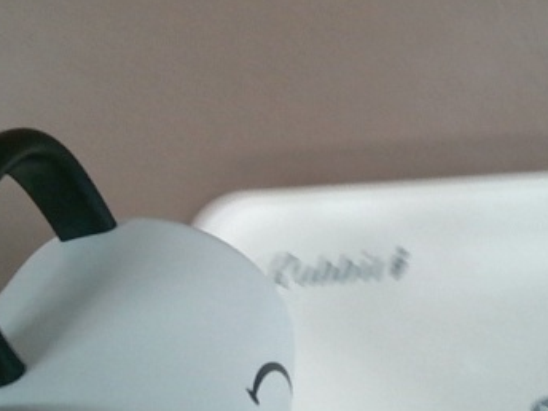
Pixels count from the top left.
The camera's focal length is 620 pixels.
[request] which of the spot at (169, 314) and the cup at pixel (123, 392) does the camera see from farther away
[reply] The spot at (169, 314)
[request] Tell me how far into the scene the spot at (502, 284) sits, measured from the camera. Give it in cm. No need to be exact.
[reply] 33 centimetres
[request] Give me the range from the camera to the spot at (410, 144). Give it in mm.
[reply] 328 millimetres
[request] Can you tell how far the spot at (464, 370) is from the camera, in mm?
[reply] 340 millimetres
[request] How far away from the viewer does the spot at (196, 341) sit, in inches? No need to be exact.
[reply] 6 inches
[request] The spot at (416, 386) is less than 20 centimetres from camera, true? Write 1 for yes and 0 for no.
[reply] 0
